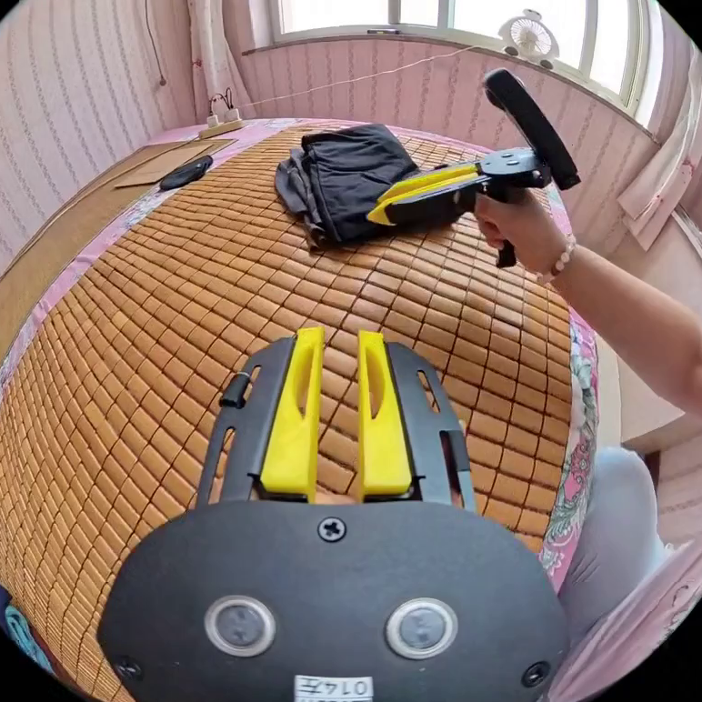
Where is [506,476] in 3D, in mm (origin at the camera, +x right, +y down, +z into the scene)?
(139, 114, 194)

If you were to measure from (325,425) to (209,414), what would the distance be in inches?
4.52

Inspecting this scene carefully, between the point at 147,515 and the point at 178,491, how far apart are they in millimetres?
47

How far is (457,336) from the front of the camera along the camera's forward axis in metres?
0.262

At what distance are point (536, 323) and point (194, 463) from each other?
0.407m

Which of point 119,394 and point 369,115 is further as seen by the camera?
point 369,115

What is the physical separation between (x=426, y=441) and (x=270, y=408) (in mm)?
50

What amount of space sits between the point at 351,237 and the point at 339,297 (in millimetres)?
100

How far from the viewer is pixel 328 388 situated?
0.792 ft

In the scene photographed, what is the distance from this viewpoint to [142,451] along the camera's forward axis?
0.202m

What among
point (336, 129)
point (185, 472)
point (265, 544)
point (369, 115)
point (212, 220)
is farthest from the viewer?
point (369, 115)

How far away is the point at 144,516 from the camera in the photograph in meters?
0.170

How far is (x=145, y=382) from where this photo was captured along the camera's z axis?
23.8cm

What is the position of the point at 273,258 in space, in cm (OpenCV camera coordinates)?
(-10.5, -12.4, 32.3)

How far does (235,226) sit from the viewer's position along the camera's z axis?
0.364m

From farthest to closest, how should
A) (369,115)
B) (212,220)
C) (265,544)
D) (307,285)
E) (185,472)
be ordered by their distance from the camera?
(369,115)
(212,220)
(307,285)
(185,472)
(265,544)

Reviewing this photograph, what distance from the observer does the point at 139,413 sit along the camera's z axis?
0.723 feet

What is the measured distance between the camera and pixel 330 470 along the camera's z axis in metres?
0.205

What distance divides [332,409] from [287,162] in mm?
480

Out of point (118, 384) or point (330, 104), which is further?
point (330, 104)

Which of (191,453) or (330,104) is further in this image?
(330,104)

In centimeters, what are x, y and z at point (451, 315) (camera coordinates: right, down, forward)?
(11.4, -3.8, 27.6)

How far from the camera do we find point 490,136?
0.836m
